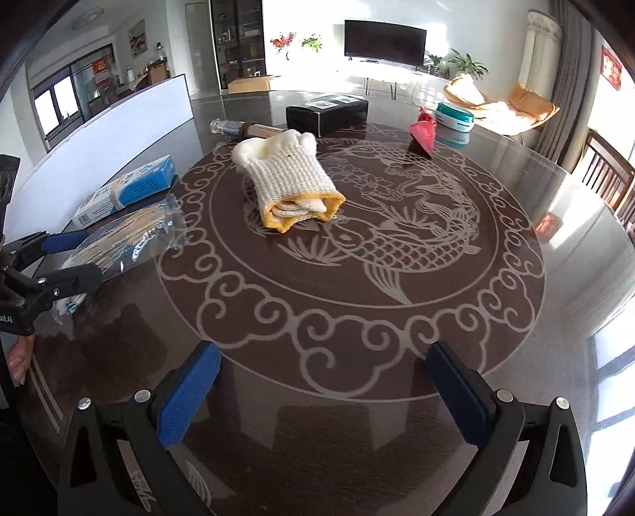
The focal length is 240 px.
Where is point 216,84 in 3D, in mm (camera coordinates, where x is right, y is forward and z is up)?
(-1787, 2941, 3183)

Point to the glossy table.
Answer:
[555,226]

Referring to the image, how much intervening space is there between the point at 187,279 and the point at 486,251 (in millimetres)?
211

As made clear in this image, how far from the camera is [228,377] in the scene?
0.350ft

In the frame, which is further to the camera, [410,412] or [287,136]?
[287,136]

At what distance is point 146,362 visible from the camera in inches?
4.21

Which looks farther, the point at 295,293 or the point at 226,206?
the point at 226,206

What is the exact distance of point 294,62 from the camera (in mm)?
2041

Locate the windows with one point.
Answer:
(66, 98)

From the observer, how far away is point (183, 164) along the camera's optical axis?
23.7 centimetres

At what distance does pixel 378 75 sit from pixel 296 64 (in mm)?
972

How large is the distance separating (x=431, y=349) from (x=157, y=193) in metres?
0.27

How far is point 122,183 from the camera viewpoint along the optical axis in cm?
18.2

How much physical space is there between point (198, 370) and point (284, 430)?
0.05m

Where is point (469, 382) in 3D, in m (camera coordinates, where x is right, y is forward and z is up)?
(0.054, 0.071, -0.041)

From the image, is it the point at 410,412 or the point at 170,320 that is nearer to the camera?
the point at 410,412

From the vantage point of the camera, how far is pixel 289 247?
6.11 inches

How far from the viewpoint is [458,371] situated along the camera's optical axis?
8.0cm

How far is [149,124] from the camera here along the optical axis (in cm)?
28.3
